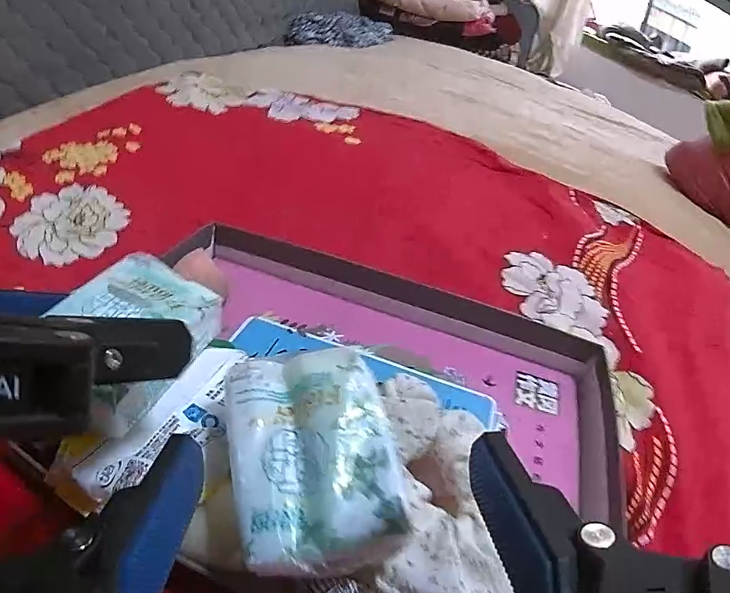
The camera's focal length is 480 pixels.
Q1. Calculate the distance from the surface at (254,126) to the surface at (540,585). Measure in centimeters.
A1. Approx. 55.9 centimeters

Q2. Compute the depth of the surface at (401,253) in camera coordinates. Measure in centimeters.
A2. Approx. 39.5 centimeters

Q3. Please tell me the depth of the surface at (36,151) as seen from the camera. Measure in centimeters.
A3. Approx. 40.8 centimeters

